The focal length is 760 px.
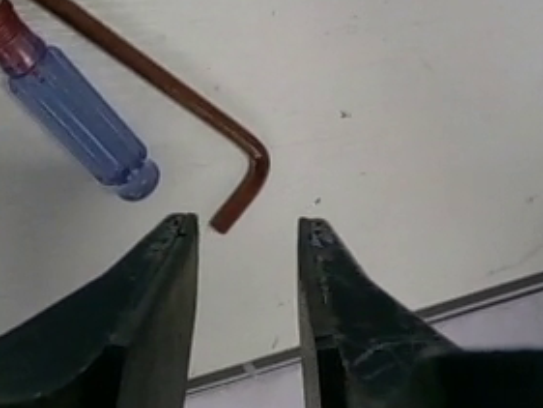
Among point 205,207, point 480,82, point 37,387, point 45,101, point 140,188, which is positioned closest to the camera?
point 37,387

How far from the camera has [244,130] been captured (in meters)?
0.257

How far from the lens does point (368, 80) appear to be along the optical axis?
27.1cm

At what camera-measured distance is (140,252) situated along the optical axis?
0.122m

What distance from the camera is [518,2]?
0.284 m

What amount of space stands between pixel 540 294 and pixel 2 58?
275mm

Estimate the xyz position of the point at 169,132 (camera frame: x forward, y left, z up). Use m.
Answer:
(0.247, 0.033, 0.024)

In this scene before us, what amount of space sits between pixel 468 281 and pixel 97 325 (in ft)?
0.910

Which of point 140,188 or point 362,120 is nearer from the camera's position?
point 140,188

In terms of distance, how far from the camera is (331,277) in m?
0.109

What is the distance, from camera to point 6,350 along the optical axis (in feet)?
0.275

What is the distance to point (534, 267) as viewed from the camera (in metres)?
0.361

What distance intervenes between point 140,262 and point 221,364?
0.640 ft

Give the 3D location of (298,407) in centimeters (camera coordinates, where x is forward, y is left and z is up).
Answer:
(33.3, -1.2, -8.7)

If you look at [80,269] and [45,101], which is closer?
[45,101]

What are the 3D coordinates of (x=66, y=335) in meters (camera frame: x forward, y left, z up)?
(0.088, 0.023, -0.015)

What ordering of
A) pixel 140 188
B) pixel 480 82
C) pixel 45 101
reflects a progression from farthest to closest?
pixel 480 82 → pixel 140 188 → pixel 45 101

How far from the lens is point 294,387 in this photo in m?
0.326

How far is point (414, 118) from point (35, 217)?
0.142 meters

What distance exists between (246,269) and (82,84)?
0.101 meters

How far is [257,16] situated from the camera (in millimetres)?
241

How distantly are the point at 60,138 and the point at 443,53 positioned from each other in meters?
0.143

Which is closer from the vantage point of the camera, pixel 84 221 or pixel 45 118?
pixel 45 118
